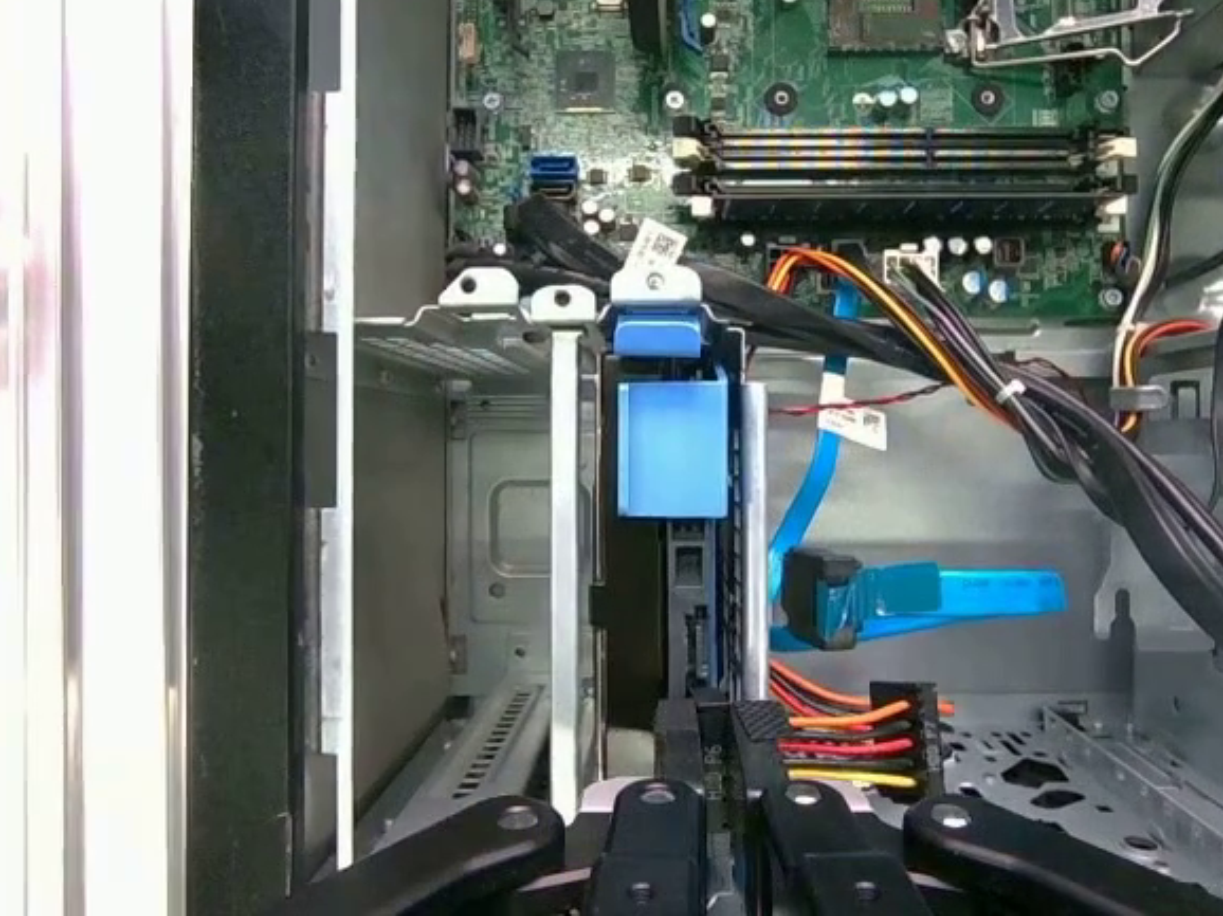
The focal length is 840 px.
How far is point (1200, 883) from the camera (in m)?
0.199
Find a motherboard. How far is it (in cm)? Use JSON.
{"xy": [747, 75], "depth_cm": 30.4}
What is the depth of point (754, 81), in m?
0.304
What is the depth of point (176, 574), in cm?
32.3
